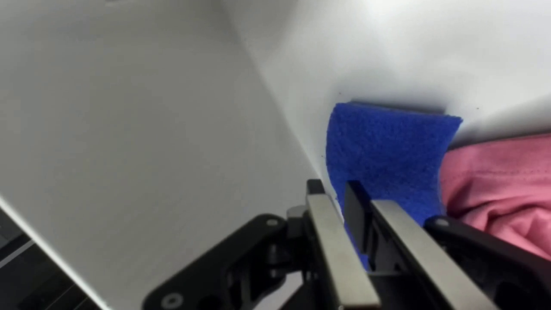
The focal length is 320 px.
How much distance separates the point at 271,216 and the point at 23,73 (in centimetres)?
11.5

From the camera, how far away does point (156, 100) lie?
16.7 cm

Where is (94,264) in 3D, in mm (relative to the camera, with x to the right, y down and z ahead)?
(-79, 47, 137)

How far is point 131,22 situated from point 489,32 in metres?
0.17

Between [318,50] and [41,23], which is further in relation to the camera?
[318,50]

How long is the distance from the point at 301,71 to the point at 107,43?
0.11 m

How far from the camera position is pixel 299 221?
4.96 inches

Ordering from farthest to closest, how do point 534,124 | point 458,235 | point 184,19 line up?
point 184,19 → point 534,124 → point 458,235

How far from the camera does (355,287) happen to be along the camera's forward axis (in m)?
0.08

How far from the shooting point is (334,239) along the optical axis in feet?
0.33

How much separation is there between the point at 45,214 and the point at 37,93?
0.05 meters

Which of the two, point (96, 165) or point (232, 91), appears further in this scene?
point (232, 91)

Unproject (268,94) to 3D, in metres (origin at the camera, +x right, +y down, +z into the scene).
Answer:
(-0.006, -0.044, 0.225)

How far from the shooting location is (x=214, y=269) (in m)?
0.09

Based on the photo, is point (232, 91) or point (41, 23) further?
point (232, 91)

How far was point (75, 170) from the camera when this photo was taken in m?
0.14

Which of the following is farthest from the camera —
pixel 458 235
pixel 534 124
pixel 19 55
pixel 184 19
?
pixel 184 19

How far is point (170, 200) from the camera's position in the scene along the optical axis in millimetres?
165

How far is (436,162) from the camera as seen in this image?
0.16m

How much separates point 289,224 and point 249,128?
0.329 ft

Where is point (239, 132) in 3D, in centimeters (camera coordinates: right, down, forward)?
(-2.4, -1.6, 20.3)

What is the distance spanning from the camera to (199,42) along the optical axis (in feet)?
0.62

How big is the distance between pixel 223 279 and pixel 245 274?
0.01m
